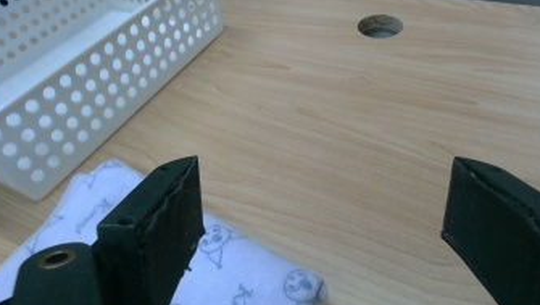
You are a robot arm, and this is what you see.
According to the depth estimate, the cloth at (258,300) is 17.8 centimetres from the camera.
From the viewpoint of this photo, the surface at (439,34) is 35.7 centimetres away.
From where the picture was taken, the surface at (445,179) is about 24.2 centimetres away.
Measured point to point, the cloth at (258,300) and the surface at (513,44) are 34.0 centimetres apart.
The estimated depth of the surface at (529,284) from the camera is 6.2 centimetres.
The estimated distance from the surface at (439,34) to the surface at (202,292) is 33.7 centimetres.
